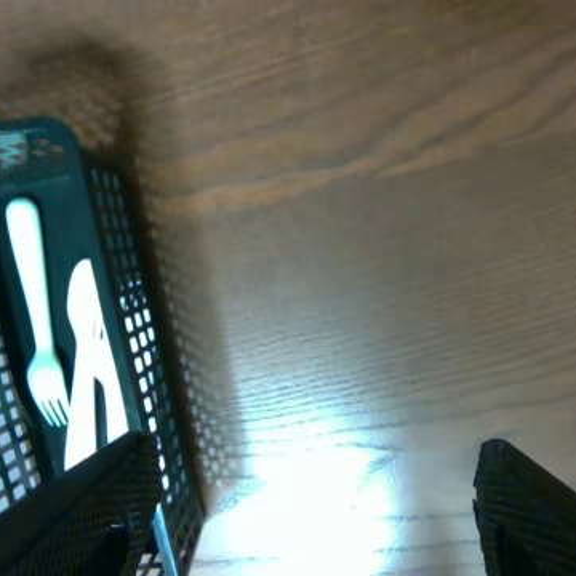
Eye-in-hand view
Left or right of the claw is the fork near (47, 383)? Answer in JSON.
Answer:
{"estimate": "left"}
Camera distance of the fork near (47, 383) in centimetres? Roughly is fine. Answer in JSON.
Answer:
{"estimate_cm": 35}
